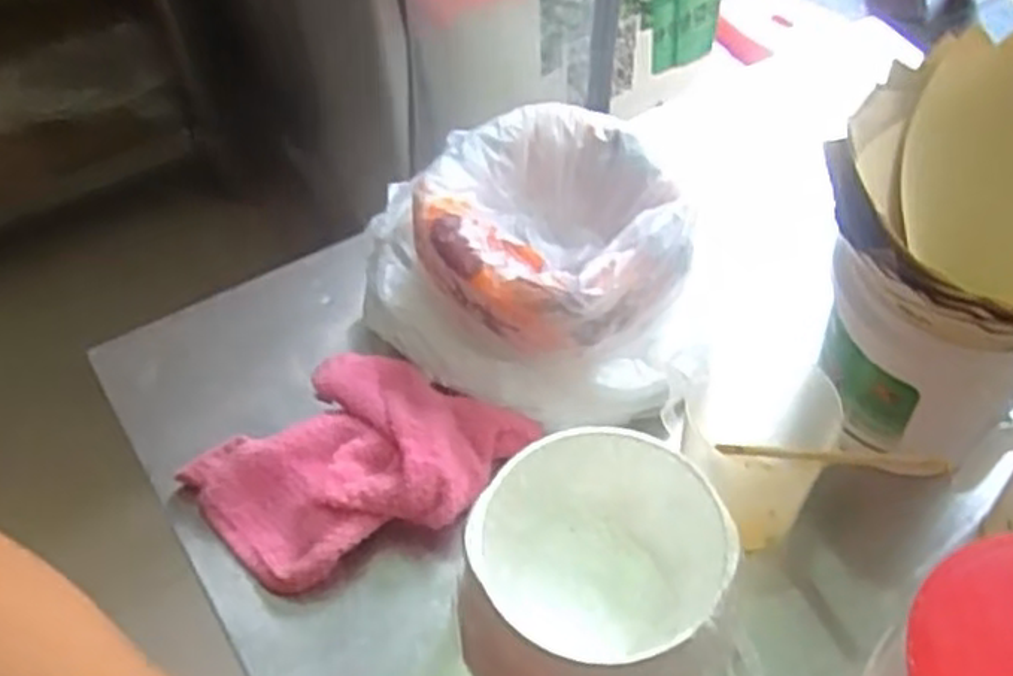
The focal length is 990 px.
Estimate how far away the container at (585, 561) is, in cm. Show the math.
Edges: (464, 547), (740, 547)
Real size ~ 17.4 cm
Size in pixels = 740 - 464 = 276 px
Depth = focal length * real size / size in pixels = 990 * 17.4 / 276 = 62.4 cm
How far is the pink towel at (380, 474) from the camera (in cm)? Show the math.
Edges: (272, 594), (517, 413)
Real size ~ 20.4 cm
Size in pixels = sqrt((517 - 272)**2 + (594 - 413)**2) = 305 px
Depth = focal length * real size / size in pixels = 990 * 20.4 / 305 = 66.2 cm
